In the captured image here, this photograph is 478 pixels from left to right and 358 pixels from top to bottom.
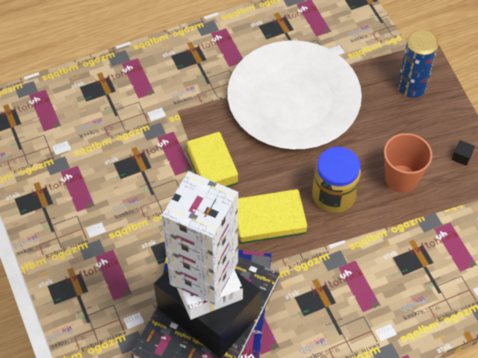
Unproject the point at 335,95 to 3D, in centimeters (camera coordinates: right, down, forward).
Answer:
(17.3, -14.9, 183.2)

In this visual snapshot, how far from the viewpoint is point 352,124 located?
1.807 metres

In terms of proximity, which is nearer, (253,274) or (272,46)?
(253,274)

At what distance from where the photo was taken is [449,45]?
3008 millimetres

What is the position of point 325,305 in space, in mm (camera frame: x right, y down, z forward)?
(137, 201, 1627)

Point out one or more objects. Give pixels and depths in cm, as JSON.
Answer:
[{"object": "cup", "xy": [405, 159], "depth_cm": 174.4}, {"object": "can", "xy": [417, 63], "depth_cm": 174.8}]

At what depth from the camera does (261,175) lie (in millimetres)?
1752

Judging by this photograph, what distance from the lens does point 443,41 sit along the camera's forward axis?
301.6 centimetres

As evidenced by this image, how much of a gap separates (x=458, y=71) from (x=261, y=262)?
1.520m

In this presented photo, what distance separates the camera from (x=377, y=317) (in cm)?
161.7

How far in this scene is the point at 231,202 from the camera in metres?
1.287

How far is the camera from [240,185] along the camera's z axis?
5.714 feet

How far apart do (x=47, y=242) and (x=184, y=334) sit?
0.300m

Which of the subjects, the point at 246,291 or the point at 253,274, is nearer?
the point at 246,291

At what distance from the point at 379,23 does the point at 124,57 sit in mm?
481

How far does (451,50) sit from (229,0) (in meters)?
0.677

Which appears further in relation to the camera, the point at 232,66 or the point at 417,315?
the point at 232,66

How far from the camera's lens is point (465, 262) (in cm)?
166.7
